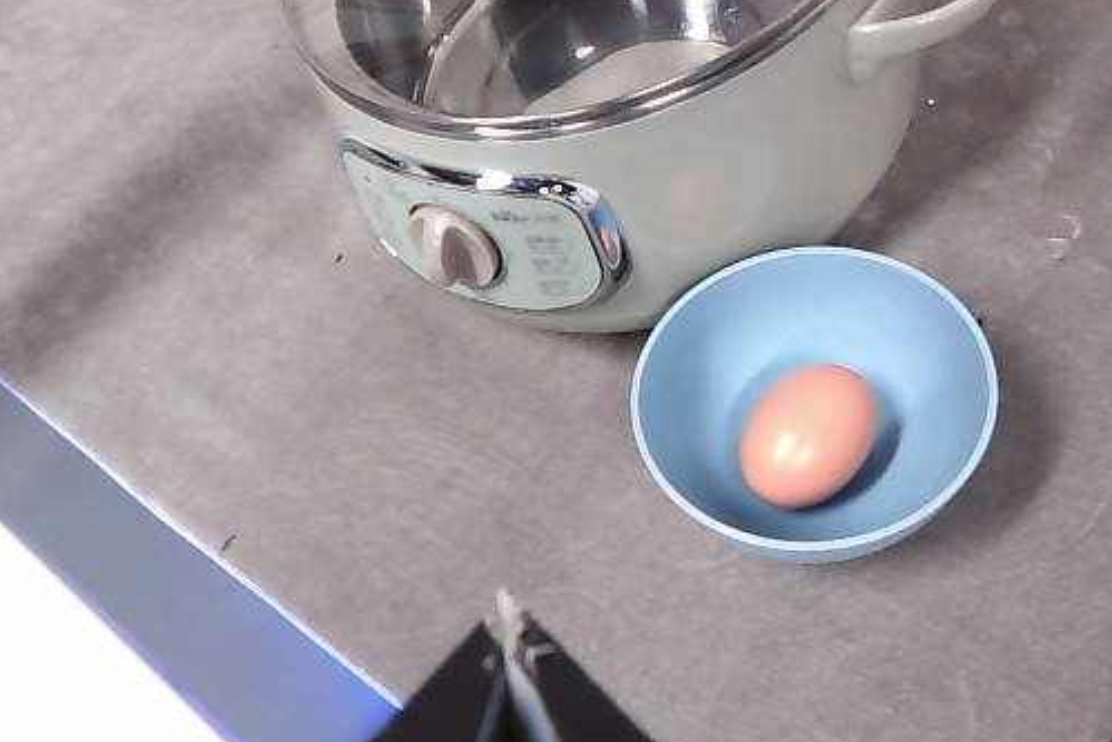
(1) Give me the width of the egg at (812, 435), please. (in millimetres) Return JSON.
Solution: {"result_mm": 57}
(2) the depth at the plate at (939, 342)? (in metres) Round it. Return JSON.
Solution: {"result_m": 0.36}
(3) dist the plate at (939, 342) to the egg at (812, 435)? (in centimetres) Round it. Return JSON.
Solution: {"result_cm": 6}
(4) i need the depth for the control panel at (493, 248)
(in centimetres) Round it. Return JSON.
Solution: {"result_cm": 38}
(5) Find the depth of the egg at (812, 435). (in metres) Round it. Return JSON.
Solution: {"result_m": 0.36}
